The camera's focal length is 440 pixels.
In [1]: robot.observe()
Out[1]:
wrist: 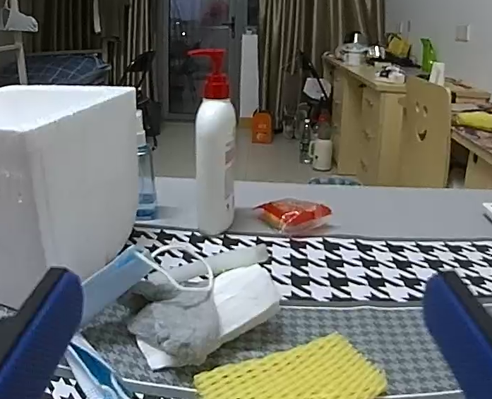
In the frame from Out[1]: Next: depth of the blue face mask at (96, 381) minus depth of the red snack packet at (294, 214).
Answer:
-24 centimetres
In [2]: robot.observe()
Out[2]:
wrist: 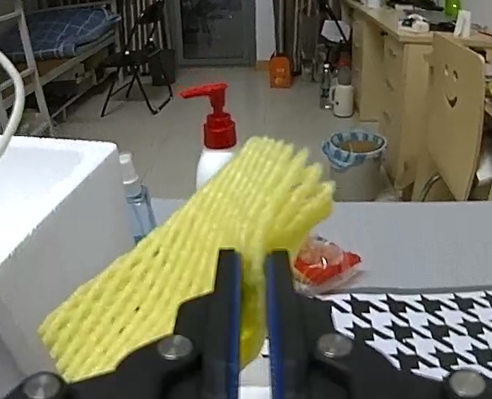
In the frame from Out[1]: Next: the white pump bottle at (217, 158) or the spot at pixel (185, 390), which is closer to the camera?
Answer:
the spot at pixel (185, 390)
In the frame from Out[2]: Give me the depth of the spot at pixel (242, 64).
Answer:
387 centimetres
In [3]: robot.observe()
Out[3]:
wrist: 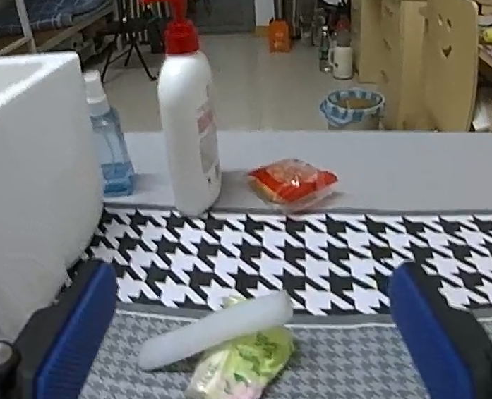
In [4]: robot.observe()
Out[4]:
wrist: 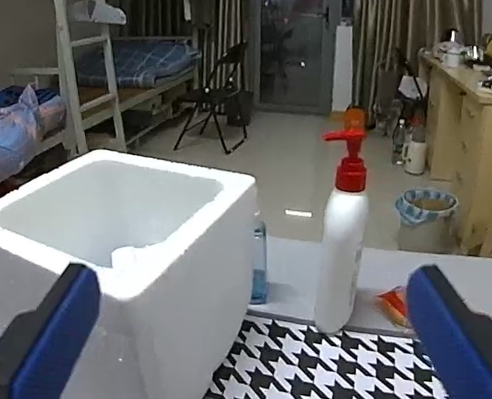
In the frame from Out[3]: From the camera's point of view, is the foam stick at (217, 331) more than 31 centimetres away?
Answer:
no
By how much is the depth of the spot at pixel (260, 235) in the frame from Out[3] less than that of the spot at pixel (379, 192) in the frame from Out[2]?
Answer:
157 centimetres
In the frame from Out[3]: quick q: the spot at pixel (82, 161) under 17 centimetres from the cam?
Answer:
no
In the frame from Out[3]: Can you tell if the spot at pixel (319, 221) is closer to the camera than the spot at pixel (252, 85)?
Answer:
yes
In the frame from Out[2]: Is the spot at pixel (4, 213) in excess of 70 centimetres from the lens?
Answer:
no
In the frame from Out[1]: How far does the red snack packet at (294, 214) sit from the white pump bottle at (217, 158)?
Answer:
11 centimetres
